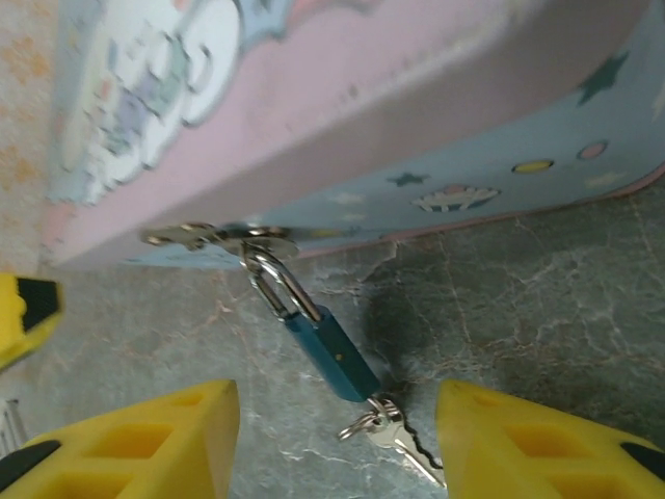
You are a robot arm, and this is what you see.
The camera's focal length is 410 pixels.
(1) Depth reading at the small blue padlock seen at [335, 353], in mm?
Solution: 104 mm
(2) How far away from the viewer does the thin gold metal key seen at [403, 444] sit, in mm?
Solution: 118 mm
(3) From the camera's point of view, is the spot at pixel [630, 148] or the spot at pixel [365, 427] farther away?
Solution: the spot at pixel [365, 427]
(4) What is the distance between the camera and the spot at pixel [627, 213], in mm?
Solution: 85 mm
(5) Estimate the real-world distance between the small blue padlock seen at [335, 353] and the spot at pixel [347, 214]. (in mm)
Solution: 39 mm
(6) Has the spot at pixel [347, 214] got more than 40 mm of space between it and the camera?
Solution: yes
(7) What depth would a depth sensor at the camera report for the spot at pixel [96, 194], in mm?
Solution: 96 mm
